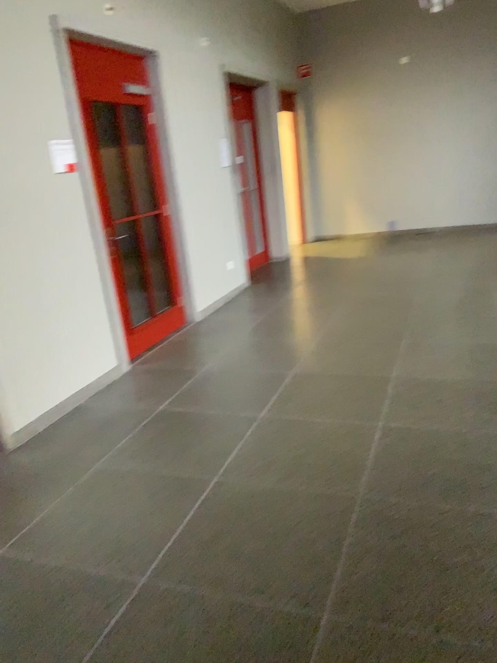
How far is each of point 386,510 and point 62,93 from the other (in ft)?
10.6

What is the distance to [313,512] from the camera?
233 centimetres

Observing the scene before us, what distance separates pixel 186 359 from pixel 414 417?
6.44 feet

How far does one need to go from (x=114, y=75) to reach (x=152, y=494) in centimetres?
337

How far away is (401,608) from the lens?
5.88 ft

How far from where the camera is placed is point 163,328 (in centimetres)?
493

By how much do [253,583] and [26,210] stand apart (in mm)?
2548

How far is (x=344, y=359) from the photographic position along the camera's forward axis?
401cm

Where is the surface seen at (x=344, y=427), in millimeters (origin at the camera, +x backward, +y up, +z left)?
(-3029, -568, -535)

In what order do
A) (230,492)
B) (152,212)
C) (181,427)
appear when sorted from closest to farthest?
(230,492)
(181,427)
(152,212)

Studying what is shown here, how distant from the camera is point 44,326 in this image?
351cm

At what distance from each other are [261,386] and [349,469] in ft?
3.92

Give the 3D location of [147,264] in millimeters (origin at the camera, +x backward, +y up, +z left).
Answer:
(-4863, 532, 883)

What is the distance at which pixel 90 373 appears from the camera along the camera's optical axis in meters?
3.97

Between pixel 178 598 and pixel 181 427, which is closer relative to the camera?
pixel 178 598

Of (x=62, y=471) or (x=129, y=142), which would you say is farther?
(x=129, y=142)

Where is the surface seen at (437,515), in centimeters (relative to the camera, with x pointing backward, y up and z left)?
(-222, -77, -77)

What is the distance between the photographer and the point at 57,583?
2074 millimetres

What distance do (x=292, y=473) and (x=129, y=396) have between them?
1.56 metres

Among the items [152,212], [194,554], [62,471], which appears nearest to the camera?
[194,554]

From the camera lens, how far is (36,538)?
2344 millimetres

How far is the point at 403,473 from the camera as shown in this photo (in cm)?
253

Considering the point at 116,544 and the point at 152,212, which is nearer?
the point at 116,544
